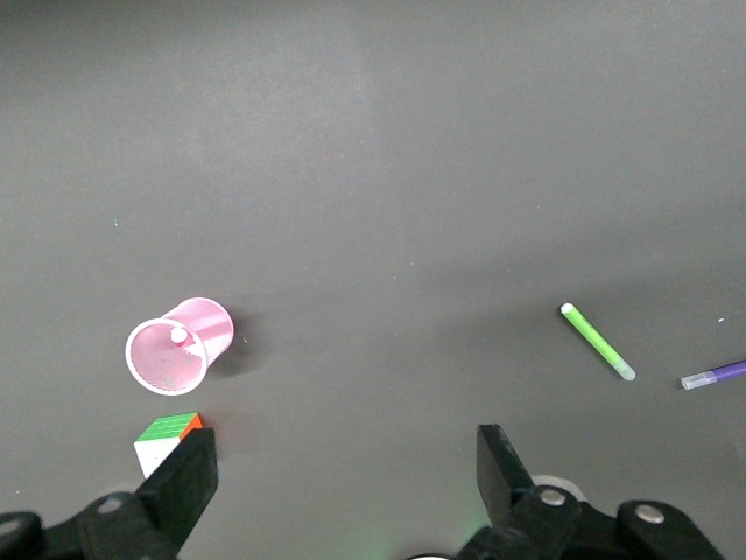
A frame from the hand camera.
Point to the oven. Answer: oven not visible
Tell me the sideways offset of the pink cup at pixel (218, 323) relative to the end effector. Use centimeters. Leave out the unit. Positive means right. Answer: -18.4
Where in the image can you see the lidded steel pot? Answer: not in frame
